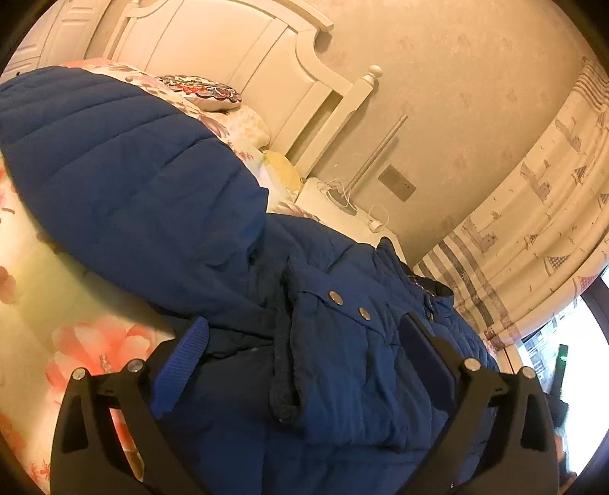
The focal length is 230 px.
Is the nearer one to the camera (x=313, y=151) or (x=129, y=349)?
(x=129, y=349)

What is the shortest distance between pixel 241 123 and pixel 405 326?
33.93 inches

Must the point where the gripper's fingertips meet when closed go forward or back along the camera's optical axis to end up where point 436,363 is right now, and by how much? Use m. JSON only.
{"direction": "back", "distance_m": 0.060}

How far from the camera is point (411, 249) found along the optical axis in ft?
3.804

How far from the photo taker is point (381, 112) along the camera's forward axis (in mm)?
840

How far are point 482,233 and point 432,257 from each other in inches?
9.44

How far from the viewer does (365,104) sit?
2.742 ft

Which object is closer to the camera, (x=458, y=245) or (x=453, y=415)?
(x=453, y=415)

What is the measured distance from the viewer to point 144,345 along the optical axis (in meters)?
0.128

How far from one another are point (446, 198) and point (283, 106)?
0.867m

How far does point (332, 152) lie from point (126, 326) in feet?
3.326

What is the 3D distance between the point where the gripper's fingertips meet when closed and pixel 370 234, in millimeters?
856

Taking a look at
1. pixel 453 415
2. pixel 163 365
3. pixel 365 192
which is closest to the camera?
pixel 453 415

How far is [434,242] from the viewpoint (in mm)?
1114

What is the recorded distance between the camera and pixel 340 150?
96.8 centimetres

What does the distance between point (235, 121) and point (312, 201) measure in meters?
0.414

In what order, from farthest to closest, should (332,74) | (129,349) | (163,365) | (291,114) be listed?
(291,114)
(332,74)
(129,349)
(163,365)

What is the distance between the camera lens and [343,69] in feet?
2.518

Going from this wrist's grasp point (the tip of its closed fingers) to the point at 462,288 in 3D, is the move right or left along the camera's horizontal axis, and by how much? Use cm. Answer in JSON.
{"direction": "right", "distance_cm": 63.0}

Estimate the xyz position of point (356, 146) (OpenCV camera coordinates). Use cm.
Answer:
(23.5, -45.1, 94.7)

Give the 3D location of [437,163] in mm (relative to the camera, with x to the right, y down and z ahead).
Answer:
(621, -396, 904)

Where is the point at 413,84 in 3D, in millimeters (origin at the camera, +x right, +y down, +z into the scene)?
(473, -703, 738)

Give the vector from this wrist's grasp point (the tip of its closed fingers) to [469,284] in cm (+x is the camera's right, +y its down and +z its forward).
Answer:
(65.0, 10.1, 61.5)

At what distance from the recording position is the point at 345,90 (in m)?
0.776

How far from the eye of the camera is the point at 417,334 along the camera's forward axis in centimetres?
8.7

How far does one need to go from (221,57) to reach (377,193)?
98.5cm
